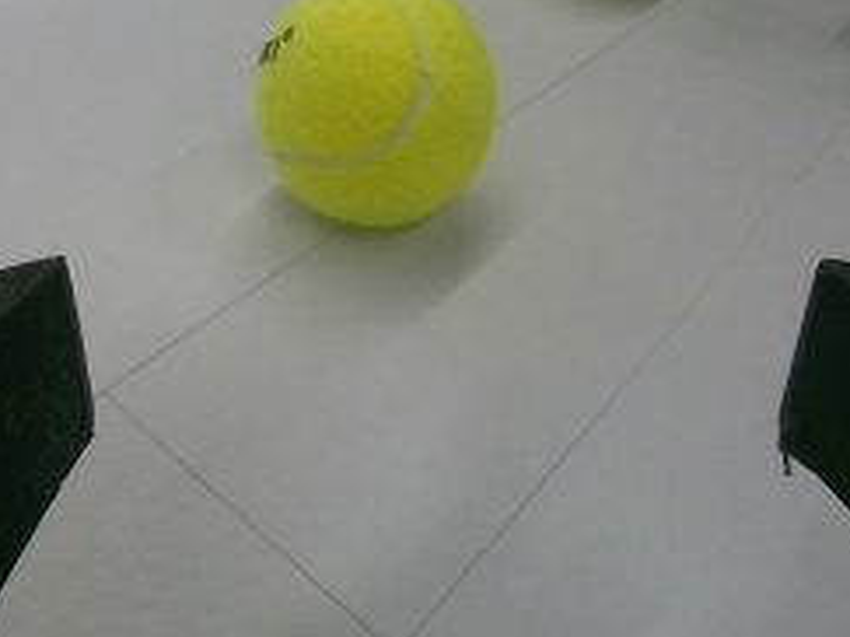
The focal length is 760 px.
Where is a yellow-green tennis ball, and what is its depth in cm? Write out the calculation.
Location: (376, 75)
Edges: (257, 98), (494, 98)
Size in the image = 494 − 257 = 237 px
Real size ≈ 6.1 cm
Distance = focal length × real size ÷ size in the image = 760 × 6.1 ÷ 237 = 19.6 cm
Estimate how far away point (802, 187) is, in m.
0.253
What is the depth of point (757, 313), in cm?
21.0
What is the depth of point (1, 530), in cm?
7.7
